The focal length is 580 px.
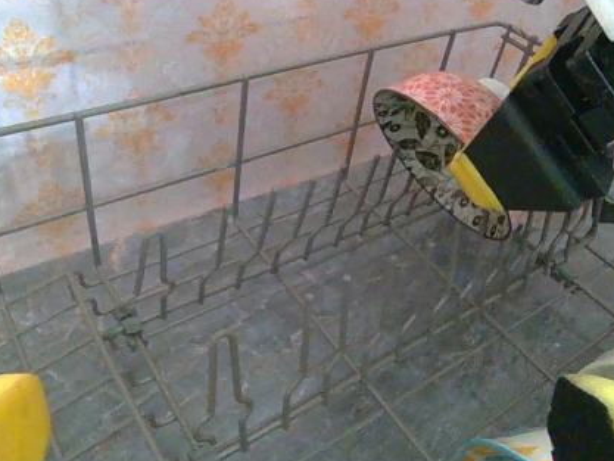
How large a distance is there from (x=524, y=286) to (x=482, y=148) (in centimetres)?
26.1

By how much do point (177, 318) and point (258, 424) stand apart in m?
0.102

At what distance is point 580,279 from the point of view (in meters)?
0.508

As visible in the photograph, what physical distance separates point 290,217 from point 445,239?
141 mm

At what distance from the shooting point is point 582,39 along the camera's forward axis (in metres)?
0.243

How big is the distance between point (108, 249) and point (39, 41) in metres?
0.177

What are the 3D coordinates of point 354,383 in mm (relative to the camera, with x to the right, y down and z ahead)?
(32, 104, 404)

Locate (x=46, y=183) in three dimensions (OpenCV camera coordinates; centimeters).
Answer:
(-19.3, -3.5, 42.0)

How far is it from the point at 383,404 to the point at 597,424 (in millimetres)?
316

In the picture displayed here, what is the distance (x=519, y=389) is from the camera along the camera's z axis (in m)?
0.420

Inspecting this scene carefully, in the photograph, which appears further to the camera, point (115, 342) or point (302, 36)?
point (302, 36)

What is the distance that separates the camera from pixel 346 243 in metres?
0.506

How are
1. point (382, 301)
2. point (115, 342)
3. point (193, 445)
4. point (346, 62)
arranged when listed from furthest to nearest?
point (346, 62) → point (382, 301) → point (115, 342) → point (193, 445)

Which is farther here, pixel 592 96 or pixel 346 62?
pixel 346 62

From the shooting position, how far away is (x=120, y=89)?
0.407 m

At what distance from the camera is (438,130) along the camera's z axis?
0.395 meters

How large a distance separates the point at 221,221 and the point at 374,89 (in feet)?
0.648

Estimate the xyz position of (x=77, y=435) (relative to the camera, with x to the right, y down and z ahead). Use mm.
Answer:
(-139, 123, 353)

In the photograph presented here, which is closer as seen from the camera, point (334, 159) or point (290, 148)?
point (290, 148)

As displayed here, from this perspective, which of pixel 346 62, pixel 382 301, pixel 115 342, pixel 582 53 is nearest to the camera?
pixel 582 53

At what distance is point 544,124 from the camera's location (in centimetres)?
25.1

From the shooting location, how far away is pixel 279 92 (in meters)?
0.492

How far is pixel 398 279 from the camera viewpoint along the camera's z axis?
483 millimetres
